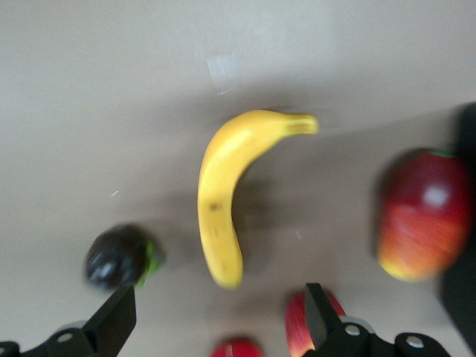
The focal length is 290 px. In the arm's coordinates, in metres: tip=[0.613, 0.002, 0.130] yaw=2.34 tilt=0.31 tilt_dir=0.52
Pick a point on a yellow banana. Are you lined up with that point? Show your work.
Yellow banana: at (224, 201)
Where the gripper would land: (240, 193)
Offset right in the picture ≈ -0.011 m
Offset up in the picture ≈ 0.009 m (as if seen from straight overhead; perspective puts the point's pixel below the landing spot)
Picture right, in the arm's axes = (cos(yaw), sin(yaw)) = (cos(2.34), sin(2.34)) = (-0.696, 0.718)
Picture up, in the arm's axes = (-sin(yaw), cos(yaw)) = (-0.718, -0.696)
Move = offset right × picture right + offset up × picture up = -0.011 × (-0.696, 0.718) + 0.009 × (-0.718, -0.696) = (0.001, -0.014) m
Target = tip + move = (0.613, 0.002) + (0.001, -0.014) = (0.614, -0.012) m
Length of the move = √(0.001² + (-0.014)²) = 0.014 m
Lined up (within 0.02 m)? 0.014 < 0.02, so yes
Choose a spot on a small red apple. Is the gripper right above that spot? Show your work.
Small red apple: at (297, 327)
Where the gripper would land: (240, 193)
Offset right in the picture ≈ 0.059 m
Offset up in the picture ≈ -0.121 m
Picture right, in the arm's axes = (cos(yaw), sin(yaw)) = (cos(2.34), sin(2.34)) = (-0.696, 0.718)
Picture up, in the arm's axes = (-sin(yaw), cos(yaw)) = (-0.718, -0.696)
Move = offset right × picture right + offset up × picture up = 0.059 × (-0.696, 0.718) + (-0.121) × (-0.718, -0.696) = (0.046, 0.127) m
Target = tip + move = (0.613, 0.002) + (0.046, 0.127) = (0.659, 0.129) m
Length of the move = √(0.046² + 0.127²) = 0.135 m
Lined up (within 0.02 m)? 0.135 ≥ 0.02, so no
